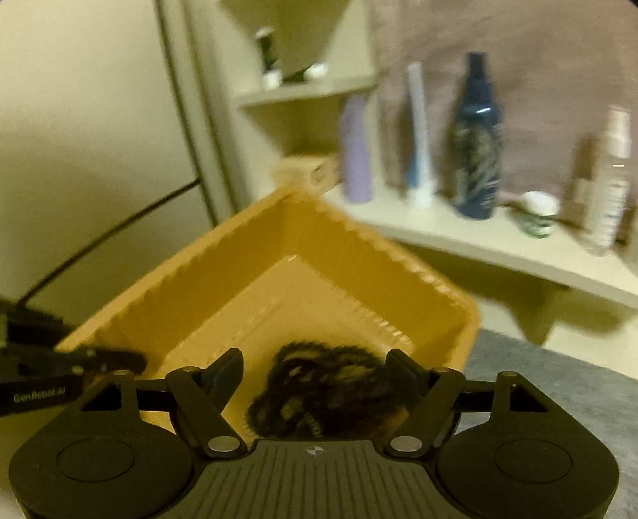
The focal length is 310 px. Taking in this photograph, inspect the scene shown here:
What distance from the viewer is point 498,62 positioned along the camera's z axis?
196mm

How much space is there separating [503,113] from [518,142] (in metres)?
0.029

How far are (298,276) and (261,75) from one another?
9.17 inches

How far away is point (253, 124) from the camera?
32.1cm

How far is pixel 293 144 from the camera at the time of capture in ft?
1.244

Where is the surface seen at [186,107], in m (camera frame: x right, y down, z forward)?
(-0.203, -0.238, 0.409)

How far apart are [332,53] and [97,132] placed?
31.9cm

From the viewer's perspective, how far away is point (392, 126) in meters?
0.293

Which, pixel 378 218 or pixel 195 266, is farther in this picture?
pixel 378 218

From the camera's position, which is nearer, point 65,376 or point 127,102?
point 65,376

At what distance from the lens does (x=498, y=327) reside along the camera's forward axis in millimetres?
274

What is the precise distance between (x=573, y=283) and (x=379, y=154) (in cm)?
24.3

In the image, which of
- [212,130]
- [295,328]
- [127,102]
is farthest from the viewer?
[212,130]

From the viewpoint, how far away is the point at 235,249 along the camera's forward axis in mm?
241

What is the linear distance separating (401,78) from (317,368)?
276 mm

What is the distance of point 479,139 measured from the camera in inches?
8.60

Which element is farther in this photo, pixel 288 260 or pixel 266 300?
pixel 288 260

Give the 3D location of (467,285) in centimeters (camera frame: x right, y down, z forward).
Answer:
(17.4, 2.9, 33.2)

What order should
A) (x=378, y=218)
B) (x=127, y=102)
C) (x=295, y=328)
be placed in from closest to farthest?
(x=295, y=328), (x=378, y=218), (x=127, y=102)

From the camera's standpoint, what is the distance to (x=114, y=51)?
287 mm

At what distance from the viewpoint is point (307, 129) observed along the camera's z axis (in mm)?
375

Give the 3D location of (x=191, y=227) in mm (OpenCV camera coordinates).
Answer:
(-212, -56, 486)

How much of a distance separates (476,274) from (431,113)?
0.626ft
